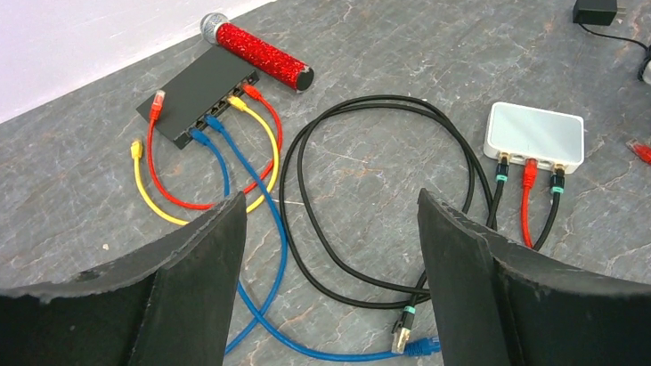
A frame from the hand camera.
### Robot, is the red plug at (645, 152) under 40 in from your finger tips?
Yes

